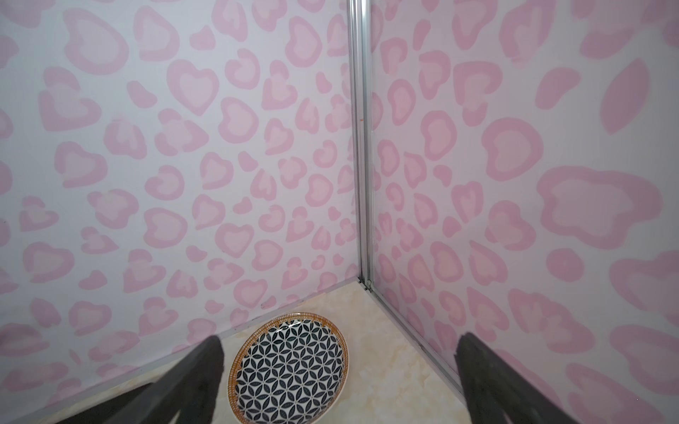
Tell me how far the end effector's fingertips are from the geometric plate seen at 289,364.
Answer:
40.2 centimeters.
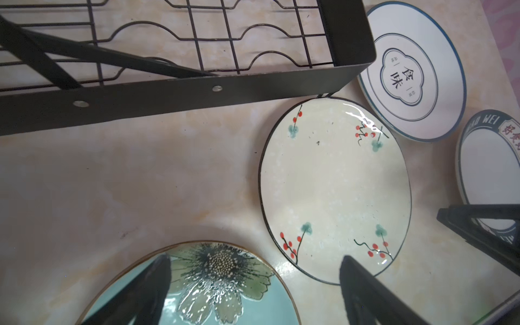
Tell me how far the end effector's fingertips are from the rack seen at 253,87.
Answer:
13.5 centimeters.
